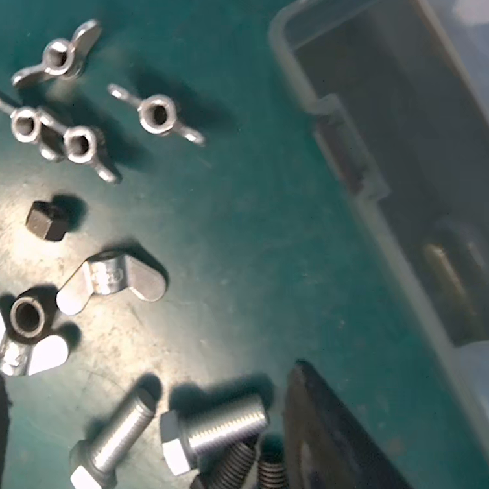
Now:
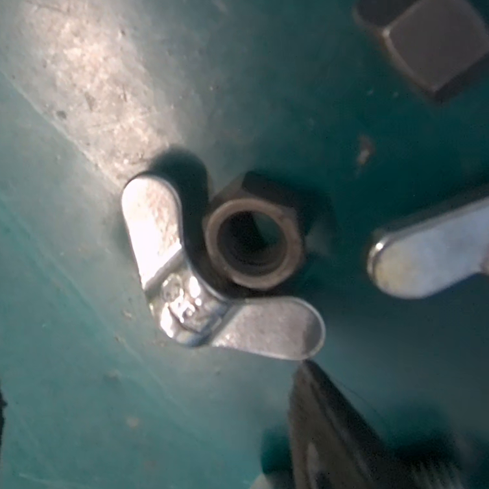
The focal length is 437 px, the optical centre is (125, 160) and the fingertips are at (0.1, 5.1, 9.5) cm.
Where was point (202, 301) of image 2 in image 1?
[17, 351]
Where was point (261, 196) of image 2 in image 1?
[23, 295]
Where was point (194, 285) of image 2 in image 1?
[12, 345]
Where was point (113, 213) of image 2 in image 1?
out of view
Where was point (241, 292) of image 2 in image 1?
[31, 340]
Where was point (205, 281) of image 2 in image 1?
[16, 341]
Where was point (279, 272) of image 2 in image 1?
[38, 323]
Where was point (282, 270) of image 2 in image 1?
[41, 323]
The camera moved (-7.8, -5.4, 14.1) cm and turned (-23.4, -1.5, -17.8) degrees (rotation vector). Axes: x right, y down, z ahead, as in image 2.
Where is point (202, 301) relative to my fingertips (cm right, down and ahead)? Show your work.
Same point in image 1: (17, 351)
Lens distortion: small
Corrected for the turn = (17, 351) rotated by (23.4, 1.5, 17.8) degrees = (14, 127)
Parallax in x = 14 - 202 = -188 px
Pixels from centre = 14 - 125 = -111 px
Depth = (focal length * move right - pixels from centre * move ahead) / parallax = (437 * (-7.8) - (-111) * 14.1) / (-188) = (-3408.6 - (-1565.1)) / (-188) = -1843.5 / (-188) = 9.8 cm
Right of the camera ≈ 1.7 cm
Down from the camera ≈ 2.9 cm
Offset = (right, down, depth) - fingertips = (1.7, 2.9, 9.8) - (0.1, 5.1, 9.5) = (1.6, -2.2, 0.3) cm
Is that point where the fingertips would close? maybe
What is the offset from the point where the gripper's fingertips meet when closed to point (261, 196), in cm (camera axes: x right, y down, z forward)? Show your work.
Same point in image 1: (23, 295)
Lens distortion: small
Corrected for the turn = (23, 295) rotated by (23.4, 1.5, 17.8) degrees = (29, 80)
Parallax in x = 29 - 261 = -232 px
Pixels from centre = 29 - 125 = -96 px
Depth = (focal length * move right - pixels from centre * move ahead) / parallax = (437 * (-7.8) - (-96) * 14.1) / (-232) = (-3408.6 - (-1353.6)) / (-232) = -2055 / (-232) = 8.9 cm
Right of the camera = (x - centre x) * depth / focal length = (261 - 125) * 8.9 / 437 = 2.8 cm
Down from the camera = (y - centre y) * depth / focal length = (196 - 160) * 8.9 / 437 = 0.7 cm
Offset = (right, down, depth) - fingertips = (2.8, 0.7, 8.9) - (0.1, 5.1, 9.5) = (2.7, -4.4, -0.6) cm
Is that point where the fingertips would close? no
